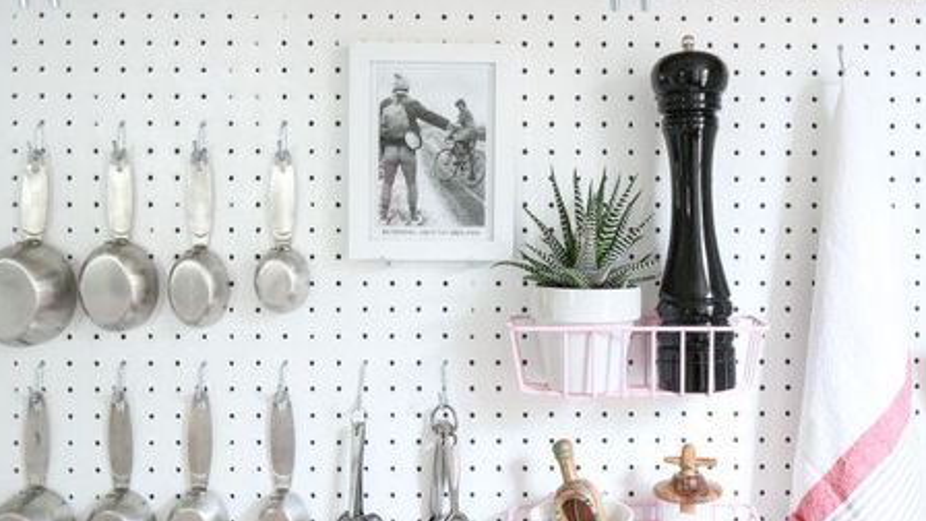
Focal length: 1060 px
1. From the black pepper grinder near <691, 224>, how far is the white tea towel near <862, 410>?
235 millimetres.
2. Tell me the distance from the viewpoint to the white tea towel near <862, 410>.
979 millimetres.
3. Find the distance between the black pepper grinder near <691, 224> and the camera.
972 millimetres.
